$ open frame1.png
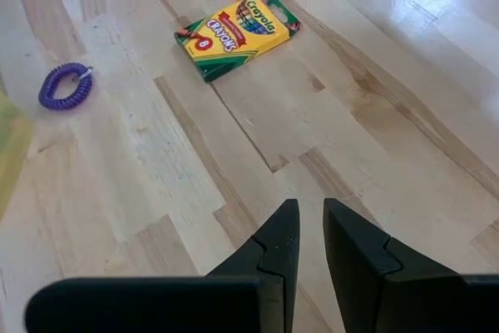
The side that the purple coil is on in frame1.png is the left.
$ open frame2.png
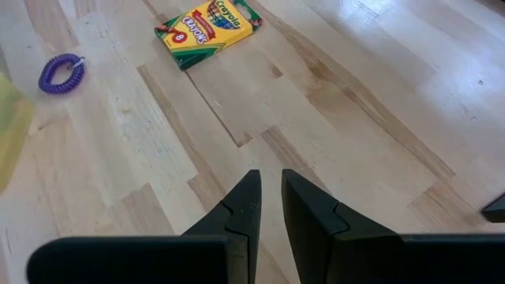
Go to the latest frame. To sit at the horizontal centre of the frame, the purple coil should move right.
